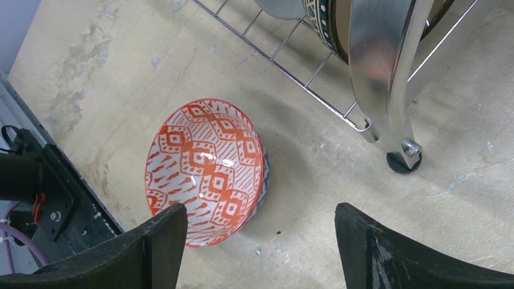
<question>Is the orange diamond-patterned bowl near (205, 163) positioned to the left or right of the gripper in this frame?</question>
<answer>left</answer>
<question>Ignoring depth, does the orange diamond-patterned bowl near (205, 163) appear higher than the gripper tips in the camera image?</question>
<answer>yes</answer>
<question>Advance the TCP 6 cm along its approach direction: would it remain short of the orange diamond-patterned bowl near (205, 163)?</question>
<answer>yes</answer>
